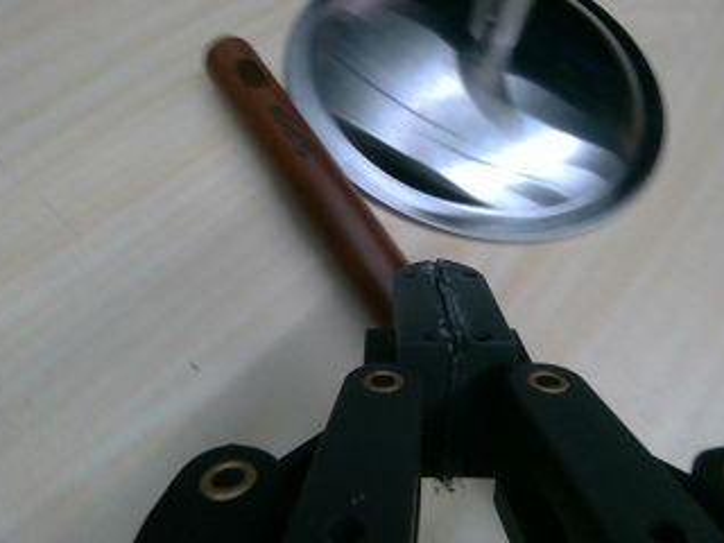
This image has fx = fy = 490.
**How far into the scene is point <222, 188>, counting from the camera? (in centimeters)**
16.2

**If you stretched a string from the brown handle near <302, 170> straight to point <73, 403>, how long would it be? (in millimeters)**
89

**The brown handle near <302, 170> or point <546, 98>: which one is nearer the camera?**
brown handle near <302, 170>

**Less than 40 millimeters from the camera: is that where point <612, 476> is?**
No.

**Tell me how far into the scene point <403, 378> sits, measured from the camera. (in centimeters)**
7.1

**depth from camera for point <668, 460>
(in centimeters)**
13.4

